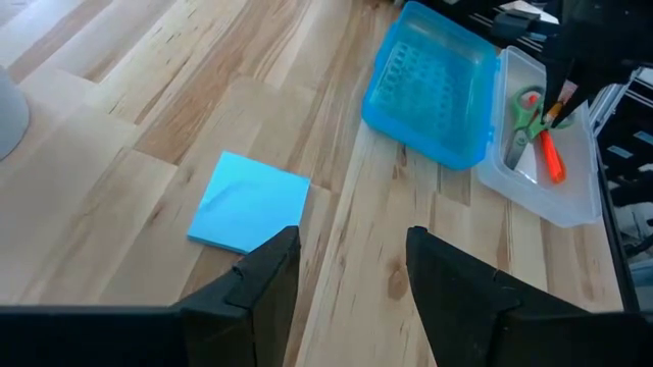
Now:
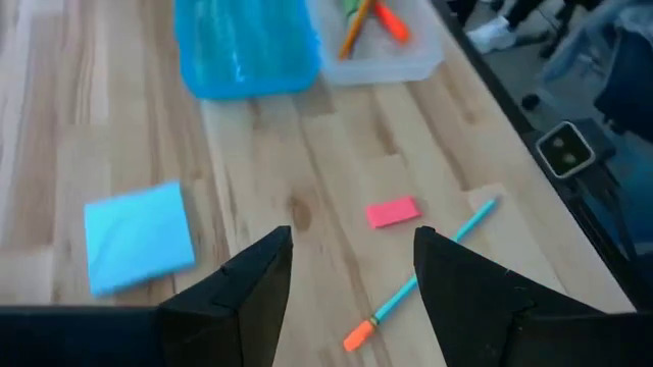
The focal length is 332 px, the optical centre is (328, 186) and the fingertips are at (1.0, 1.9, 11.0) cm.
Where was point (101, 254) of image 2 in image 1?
[214, 201]
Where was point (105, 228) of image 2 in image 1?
[230, 181]
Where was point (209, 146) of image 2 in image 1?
[349, 165]
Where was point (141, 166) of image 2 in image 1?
[285, 145]
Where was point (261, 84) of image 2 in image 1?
[420, 140]
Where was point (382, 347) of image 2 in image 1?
out of view
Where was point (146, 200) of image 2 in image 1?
[275, 178]
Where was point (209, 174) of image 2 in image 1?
[337, 191]
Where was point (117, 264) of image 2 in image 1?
[222, 220]
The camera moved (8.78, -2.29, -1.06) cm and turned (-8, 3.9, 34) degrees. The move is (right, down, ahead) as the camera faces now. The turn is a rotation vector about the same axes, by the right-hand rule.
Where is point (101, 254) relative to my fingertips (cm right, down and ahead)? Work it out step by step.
Match in image 1: (214, 201)
Lens distortion: small
Without the rotation = (214, 201) rotated by (8, -3.9, -34) degrees = (206, 226)
Shift in x = 206 − 101 = 105 px
Pixels from centre = 206 − 328 = -122 px
Depth = (focal length × move right − pixels from centre × move ahead) / shift = (332 × 8.78 − (-122) × (-1.06)) / 105 = (2914.96 − 129.32) / 105 = 2785.64 / 105 = 26.5 cm
Right of the camera ≈ -18.4 cm
Down from the camera ≈ 5.5 cm
Offset = (right, down, depth) − fingertips = (-18.4, 5.5, 26.5) − (1.0, 1.9, 11.0) = (-19.4, 3.6, 15.5) cm
Between the fingers? no
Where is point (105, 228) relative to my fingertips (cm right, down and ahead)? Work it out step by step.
Match in image 1: (230, 181)
Lens distortion: small
Without the rotation = (230, 181) rotated by (8, -3.9, -34) degrees = (207, 200)
Shift in x = 207 − 105 = 102 px
Pixels from centre = 207 − 328 = -121 px
Depth = (focal length × move right − pixels from centre × move ahead) / shift = (332 × 8.78 − (-121) × (-1.06)) / 102 = (2914.96 − 128.26) / 102 = 2786.7 / 102 = 27.3 cm
Right of the camera ≈ -18.6 cm
Down from the camera ≈ 3.5 cm
Offset = (right, down, depth) − fingertips = (-18.6, 3.5, 27.3) − (1.0, 1.9, 11.0) = (-19.6, 1.6, 16.3) cm
Between the fingers? no
